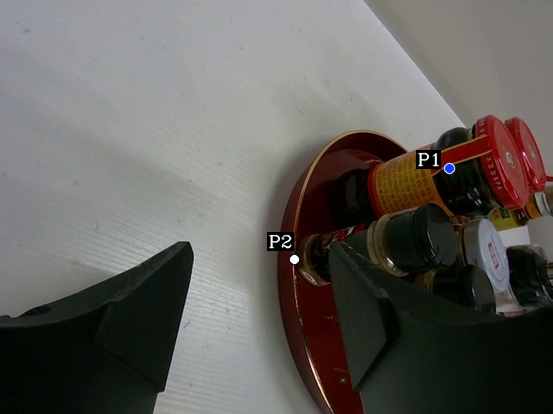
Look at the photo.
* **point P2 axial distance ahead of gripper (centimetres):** 4
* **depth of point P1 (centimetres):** 22
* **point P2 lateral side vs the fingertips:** right
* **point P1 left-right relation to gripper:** right
